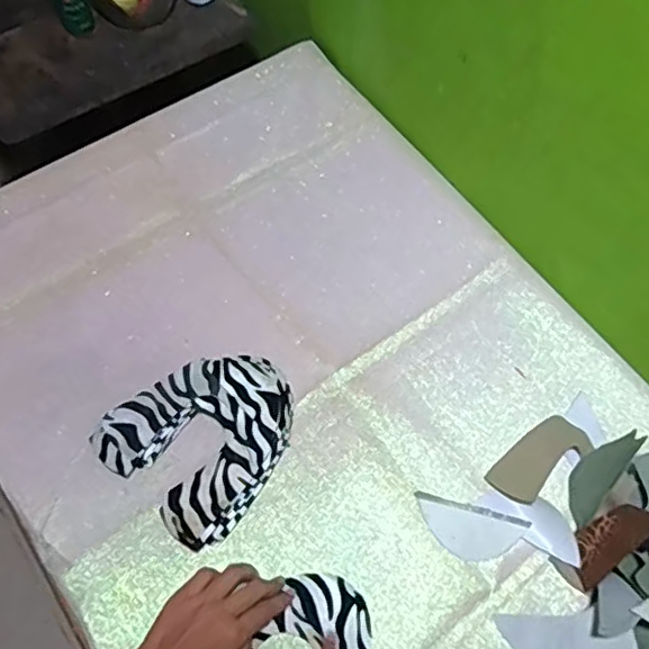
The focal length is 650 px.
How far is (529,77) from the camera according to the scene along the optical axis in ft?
2.07

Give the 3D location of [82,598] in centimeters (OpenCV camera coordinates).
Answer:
(-22.1, 25.1, 60.3)

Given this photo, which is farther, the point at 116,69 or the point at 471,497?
the point at 116,69

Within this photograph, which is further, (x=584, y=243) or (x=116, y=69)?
(x=116, y=69)

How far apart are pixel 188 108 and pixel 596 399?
0.62 m

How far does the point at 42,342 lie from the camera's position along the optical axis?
72.2cm

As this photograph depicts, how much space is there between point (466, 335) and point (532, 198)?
17.0cm

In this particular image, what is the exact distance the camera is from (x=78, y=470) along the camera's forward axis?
65.2 centimetres

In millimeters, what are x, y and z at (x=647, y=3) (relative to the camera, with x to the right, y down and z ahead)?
(242, -240, 476)

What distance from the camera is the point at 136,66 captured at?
3.070ft

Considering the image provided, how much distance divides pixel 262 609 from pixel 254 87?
2.124 feet

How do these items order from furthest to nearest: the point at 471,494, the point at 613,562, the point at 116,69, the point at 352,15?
1. the point at 116,69
2. the point at 352,15
3. the point at 471,494
4. the point at 613,562

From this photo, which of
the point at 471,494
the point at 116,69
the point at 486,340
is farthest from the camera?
the point at 116,69

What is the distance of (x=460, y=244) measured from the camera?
775mm

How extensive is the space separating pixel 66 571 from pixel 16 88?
645 mm

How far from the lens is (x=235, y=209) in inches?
31.32

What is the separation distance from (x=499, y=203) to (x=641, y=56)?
275mm

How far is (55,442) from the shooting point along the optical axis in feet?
2.18

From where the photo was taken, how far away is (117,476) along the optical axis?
652mm

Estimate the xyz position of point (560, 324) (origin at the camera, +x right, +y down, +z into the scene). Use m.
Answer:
(0.269, 0.000, 0.730)

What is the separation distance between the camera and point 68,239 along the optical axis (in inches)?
30.68

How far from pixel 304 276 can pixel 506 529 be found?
35.2cm
